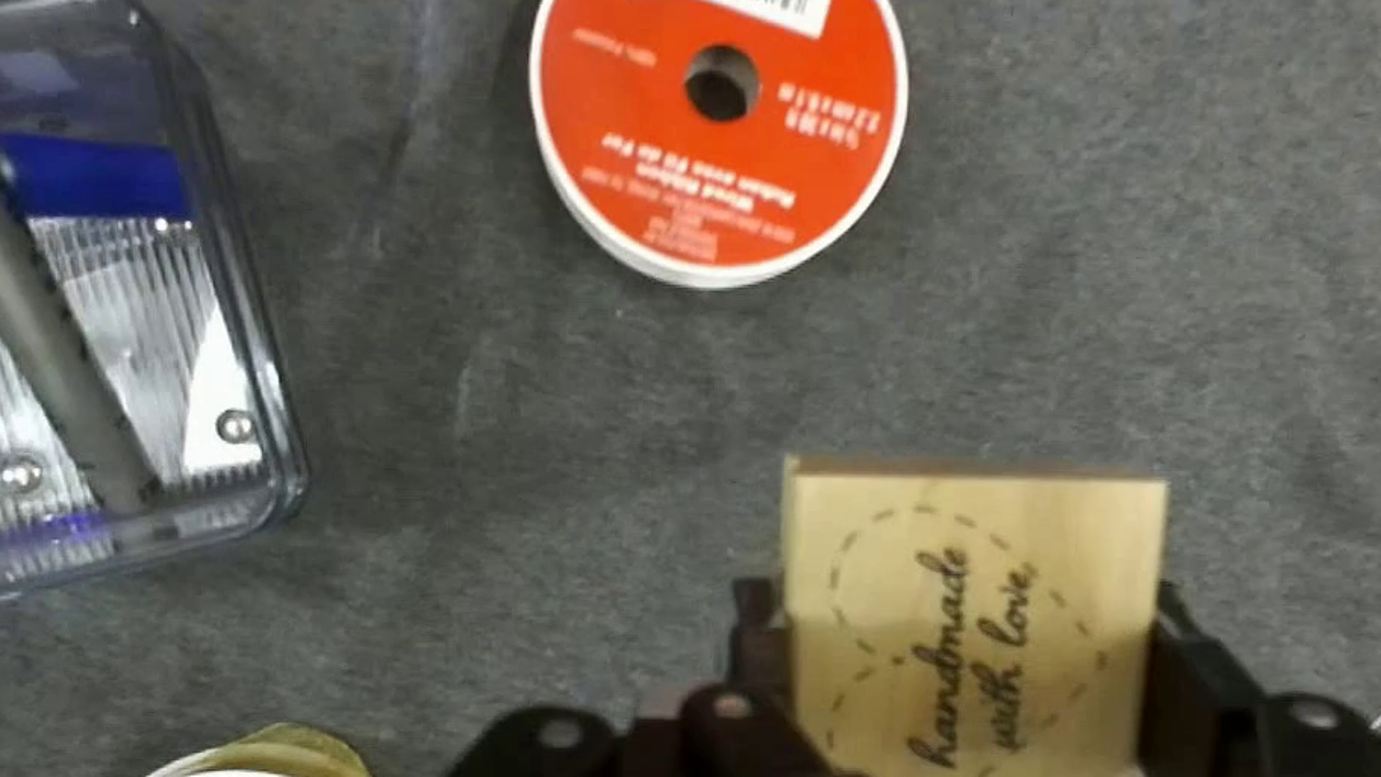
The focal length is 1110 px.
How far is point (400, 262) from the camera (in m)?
0.305
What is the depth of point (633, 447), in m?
0.323
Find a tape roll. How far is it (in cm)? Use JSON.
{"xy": [716, 84], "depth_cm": 29.9}
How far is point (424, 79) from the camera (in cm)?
30.1
